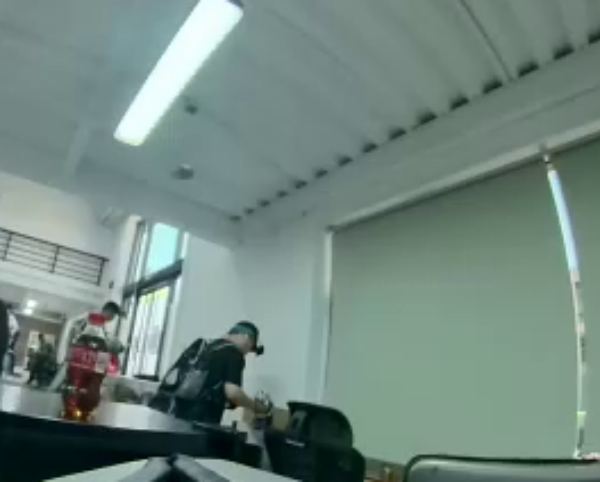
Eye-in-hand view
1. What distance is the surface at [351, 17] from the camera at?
167.4 cm.
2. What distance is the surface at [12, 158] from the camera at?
212.2 cm.
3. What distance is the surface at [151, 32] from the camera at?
160.8 cm.
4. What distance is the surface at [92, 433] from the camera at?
33.0 cm.
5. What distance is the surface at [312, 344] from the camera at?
261.4 cm.
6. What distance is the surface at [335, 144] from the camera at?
260.1 cm.
